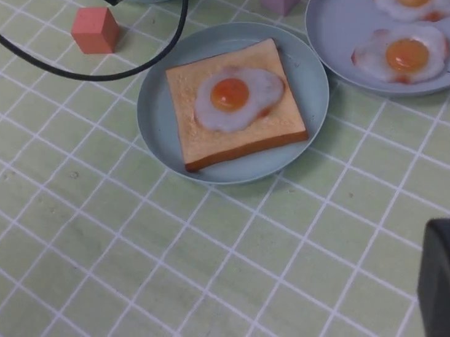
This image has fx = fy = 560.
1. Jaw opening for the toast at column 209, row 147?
Probably around 11.3 cm.
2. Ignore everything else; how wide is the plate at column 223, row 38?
That'd be about 18.8 cm.
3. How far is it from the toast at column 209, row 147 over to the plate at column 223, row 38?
The distance is about 14.5 cm.
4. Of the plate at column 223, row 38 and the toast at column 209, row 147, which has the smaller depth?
The toast sits closer.
